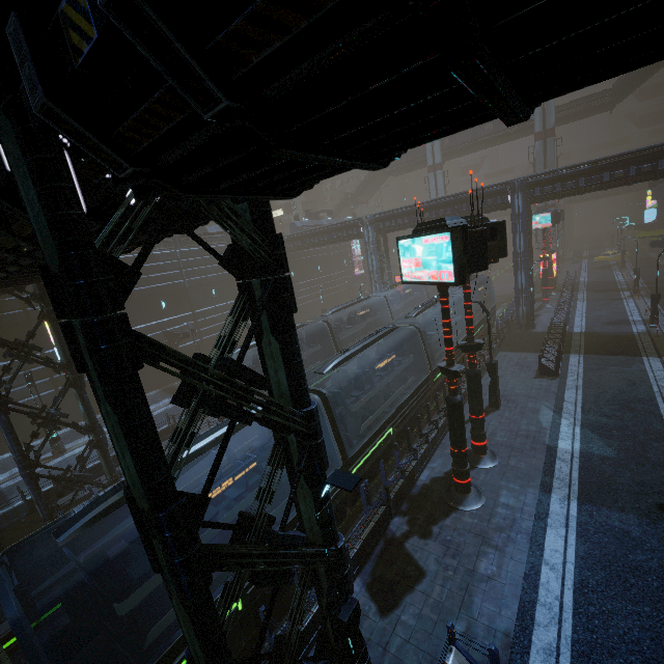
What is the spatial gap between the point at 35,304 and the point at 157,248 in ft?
33.9

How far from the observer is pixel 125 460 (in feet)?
13.4

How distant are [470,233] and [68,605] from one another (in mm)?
12421

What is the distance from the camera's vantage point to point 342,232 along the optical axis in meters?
36.0

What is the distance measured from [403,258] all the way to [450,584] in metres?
9.46

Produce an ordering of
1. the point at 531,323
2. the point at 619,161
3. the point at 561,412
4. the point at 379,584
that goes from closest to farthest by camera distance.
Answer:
the point at 379,584
the point at 561,412
the point at 619,161
the point at 531,323

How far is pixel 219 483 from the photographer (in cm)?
797

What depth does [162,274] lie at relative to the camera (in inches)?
1198

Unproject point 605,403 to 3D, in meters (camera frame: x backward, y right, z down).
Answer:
(-16.00, 13.18, 3.42)

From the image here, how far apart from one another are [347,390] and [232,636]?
29.0ft

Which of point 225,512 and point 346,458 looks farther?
point 346,458

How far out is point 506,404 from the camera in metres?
17.5

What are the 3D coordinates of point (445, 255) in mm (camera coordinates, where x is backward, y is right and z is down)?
(-8945, 3061, -2055)

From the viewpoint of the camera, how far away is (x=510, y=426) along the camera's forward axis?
1548cm

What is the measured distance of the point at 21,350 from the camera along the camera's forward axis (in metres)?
13.0

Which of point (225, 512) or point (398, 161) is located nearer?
point (225, 512)

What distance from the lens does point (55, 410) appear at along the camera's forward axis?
13.8 metres

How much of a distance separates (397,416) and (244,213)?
12.0 metres

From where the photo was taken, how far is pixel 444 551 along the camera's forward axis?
33.0ft

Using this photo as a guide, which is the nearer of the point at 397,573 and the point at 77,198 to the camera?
the point at 77,198

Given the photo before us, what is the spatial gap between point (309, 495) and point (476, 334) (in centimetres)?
2226

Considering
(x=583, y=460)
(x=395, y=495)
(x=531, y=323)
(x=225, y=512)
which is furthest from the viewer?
(x=531, y=323)

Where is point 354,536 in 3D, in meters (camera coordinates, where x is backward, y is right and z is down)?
(-9.73, 0.65, 6.01)
